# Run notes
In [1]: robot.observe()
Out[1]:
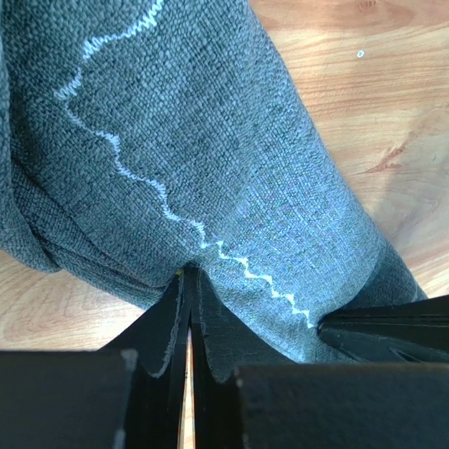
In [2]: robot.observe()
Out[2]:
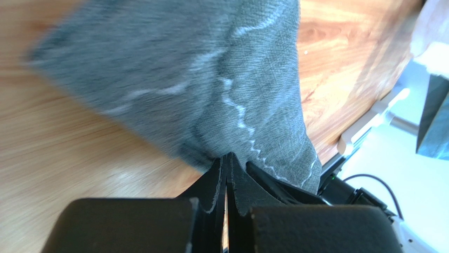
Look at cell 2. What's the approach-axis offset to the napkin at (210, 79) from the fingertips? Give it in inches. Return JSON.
{"answer_in": 0.5}
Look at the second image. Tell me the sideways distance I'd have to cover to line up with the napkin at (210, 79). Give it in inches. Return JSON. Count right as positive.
{"right_in": -0.3}
